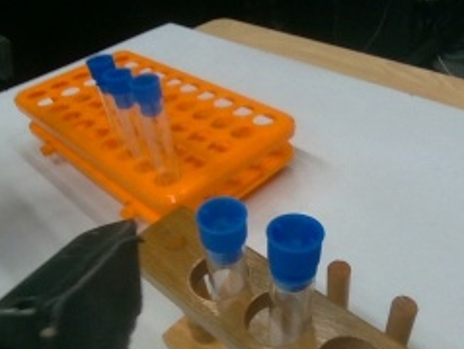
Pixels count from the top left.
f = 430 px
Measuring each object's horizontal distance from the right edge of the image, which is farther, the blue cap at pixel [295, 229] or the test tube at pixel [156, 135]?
The test tube.

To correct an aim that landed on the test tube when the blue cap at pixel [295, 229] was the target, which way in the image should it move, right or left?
Right.

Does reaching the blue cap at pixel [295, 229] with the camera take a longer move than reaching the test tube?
No.

